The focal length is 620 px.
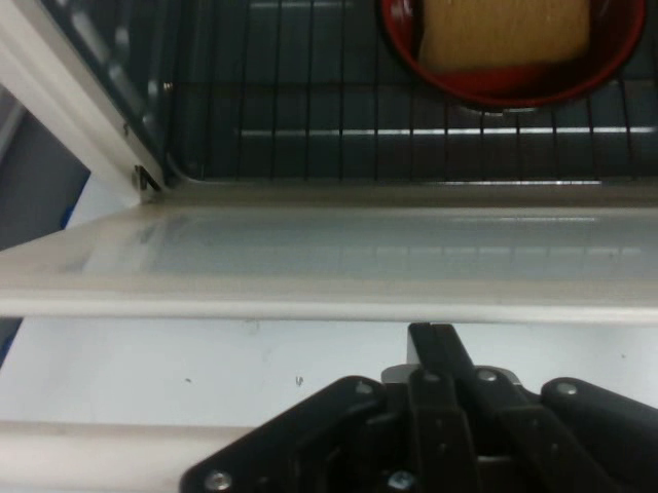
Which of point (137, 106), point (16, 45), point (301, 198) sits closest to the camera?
point (16, 45)

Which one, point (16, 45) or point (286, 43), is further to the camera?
point (286, 43)

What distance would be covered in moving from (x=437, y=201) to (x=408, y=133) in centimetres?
6.1

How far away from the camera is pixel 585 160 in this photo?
0.434 meters

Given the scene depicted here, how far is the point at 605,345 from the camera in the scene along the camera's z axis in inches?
16.33

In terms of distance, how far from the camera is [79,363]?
434 mm

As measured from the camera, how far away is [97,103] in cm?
30.6

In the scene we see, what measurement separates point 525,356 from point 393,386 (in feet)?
1.002

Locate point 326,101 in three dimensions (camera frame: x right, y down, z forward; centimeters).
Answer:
(-0.2, -10.7, 45.9)

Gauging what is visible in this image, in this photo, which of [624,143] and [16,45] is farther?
[624,143]

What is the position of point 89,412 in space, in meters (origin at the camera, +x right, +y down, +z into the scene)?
(-0.161, 0.113, 0.423)

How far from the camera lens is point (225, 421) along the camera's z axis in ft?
1.363

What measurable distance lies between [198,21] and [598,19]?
0.276 m

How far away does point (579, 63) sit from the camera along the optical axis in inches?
15.11

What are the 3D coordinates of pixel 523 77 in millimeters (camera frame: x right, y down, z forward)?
(122, -106, 395)

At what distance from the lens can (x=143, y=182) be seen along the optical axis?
1.278 feet

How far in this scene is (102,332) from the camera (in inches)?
17.30

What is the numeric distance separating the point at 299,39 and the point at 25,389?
319mm

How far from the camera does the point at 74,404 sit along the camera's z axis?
42.5cm

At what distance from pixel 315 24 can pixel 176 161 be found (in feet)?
0.510

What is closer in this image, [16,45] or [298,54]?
[16,45]

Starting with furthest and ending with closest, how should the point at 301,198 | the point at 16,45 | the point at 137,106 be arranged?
the point at 301,198
the point at 137,106
the point at 16,45

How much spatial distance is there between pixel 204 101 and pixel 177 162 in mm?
56
